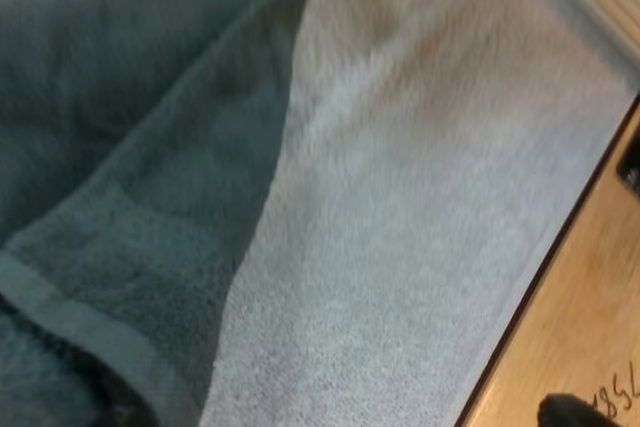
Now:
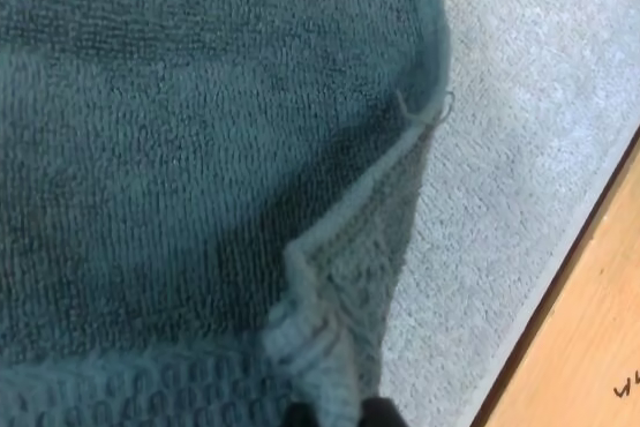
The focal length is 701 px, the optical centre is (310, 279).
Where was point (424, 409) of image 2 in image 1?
[415, 413]
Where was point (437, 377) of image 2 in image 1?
[422, 392]
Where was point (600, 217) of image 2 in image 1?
[535, 290]
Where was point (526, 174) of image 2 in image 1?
[473, 260]
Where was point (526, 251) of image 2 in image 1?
[480, 310]
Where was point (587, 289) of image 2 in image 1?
[532, 339]
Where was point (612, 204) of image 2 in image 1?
[544, 282]
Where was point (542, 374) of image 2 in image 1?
[504, 398]
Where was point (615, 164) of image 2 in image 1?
[542, 255]
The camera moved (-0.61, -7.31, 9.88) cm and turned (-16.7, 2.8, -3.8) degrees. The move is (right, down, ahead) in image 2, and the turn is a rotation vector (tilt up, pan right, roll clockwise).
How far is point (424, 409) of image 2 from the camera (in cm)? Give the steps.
Match in image 1: (415, 413)
Lens distortion: small
Without the rotation = (415, 413) rotated by (16.7, -2.8, 3.8) degrees = (377, 212)
Shift in y = 212 - 409 = -197 px
Pixels from centre = 212 - 279 = -67 px
Depth = (focal length * move down - pixels from centre * move ahead) / shift = (701 * (-7.31) - (-67) * 9.88) / (-197) = (-5124.31 - (-661.96)) / (-197) = -4462.35 / (-197) = 22.7 cm
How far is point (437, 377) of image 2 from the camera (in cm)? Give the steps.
Match in image 1: (422, 392)
Lens distortion: small
Without the rotation = (422, 392) rotated by (16.7, -2.8, 3.8) degrees = (386, 192)
Shift in y = 192 - 377 = -185 px
Pixels from centre = 192 - 279 = -87 px
Depth = (focal length * move down - pixels from centre * move ahead) / shift = (701 * (-7.31) - (-87) * 9.88) / (-185) = (-5124.31 - (-859.56)) / (-185) = -4264.75 / (-185) = 23.1 cm
